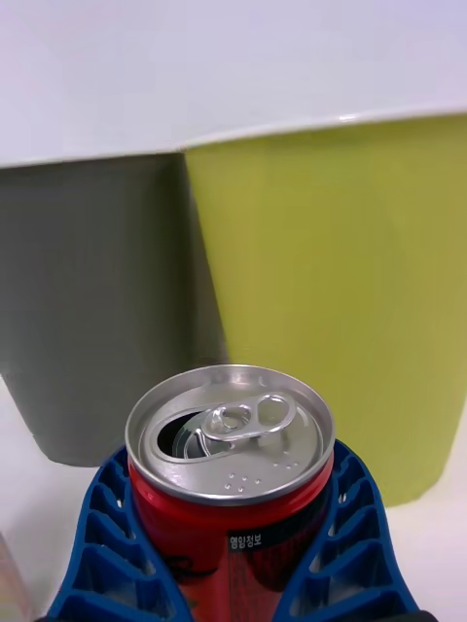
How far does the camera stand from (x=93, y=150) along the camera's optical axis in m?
0.375

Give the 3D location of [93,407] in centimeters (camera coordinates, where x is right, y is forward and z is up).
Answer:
(-10.1, 27.9, -7.0)

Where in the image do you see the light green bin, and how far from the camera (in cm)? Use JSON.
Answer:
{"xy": [341, 292], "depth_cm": 18.1}

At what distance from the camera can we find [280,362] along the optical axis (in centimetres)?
21.6

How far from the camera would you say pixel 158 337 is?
0.923 feet

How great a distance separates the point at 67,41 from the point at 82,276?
25.9 centimetres

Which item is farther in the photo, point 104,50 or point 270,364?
point 104,50

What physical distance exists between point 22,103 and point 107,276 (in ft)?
0.870

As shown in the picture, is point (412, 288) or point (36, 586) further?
point (36, 586)

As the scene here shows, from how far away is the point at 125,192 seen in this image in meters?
0.224

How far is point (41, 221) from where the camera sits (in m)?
0.211

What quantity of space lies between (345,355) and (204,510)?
0.131 m

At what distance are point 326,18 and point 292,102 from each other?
6.0 centimetres

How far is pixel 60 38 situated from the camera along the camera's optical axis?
1.137ft

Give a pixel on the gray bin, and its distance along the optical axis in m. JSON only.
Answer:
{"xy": [88, 292], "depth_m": 0.239}

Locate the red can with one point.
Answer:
(231,486)

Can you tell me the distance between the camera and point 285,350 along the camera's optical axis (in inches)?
8.25

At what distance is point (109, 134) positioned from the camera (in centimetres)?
36.4

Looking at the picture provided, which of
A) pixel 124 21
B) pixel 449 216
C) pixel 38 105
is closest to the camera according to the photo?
pixel 449 216

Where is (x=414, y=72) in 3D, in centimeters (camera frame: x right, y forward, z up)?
(13.7, 28.3, 18.0)
